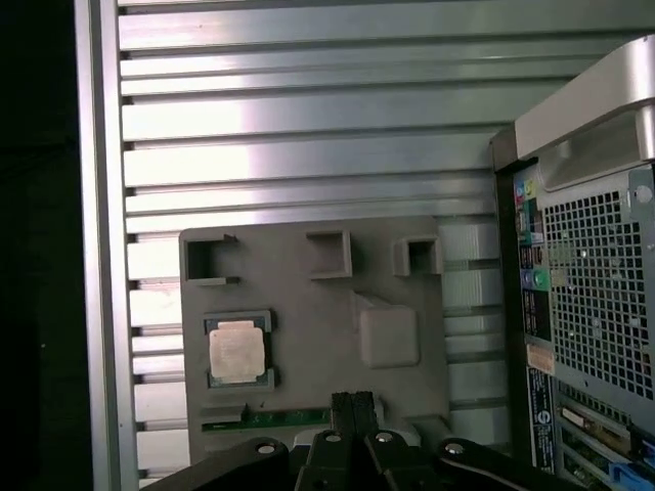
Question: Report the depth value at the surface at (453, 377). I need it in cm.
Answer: Somewhere near 34.5 centimeters.

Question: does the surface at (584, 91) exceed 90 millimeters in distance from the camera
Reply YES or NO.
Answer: YES

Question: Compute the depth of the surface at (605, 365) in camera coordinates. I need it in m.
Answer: Looks like 0.239 meters.

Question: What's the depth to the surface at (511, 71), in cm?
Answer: I'd estimate 35.4 centimeters.

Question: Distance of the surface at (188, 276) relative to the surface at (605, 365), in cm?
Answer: approx 28.1 centimeters

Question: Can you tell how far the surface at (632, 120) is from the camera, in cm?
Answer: Its depth is about 20.7 centimeters.

